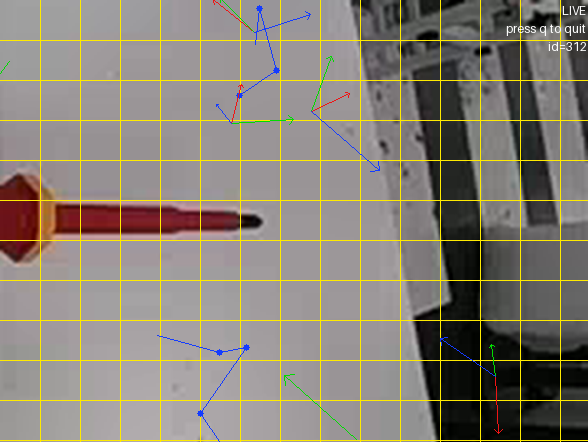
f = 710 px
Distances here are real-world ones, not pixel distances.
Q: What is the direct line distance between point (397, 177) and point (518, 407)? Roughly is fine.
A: 0.88 m.
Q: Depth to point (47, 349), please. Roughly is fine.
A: 0.28 m.
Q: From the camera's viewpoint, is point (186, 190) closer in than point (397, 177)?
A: Yes.
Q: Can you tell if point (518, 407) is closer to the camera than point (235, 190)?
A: No.
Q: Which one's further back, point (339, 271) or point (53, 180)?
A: Point (339, 271).
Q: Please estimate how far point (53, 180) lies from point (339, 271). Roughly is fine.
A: 0.21 m.
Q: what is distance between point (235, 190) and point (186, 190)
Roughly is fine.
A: 0.04 m.
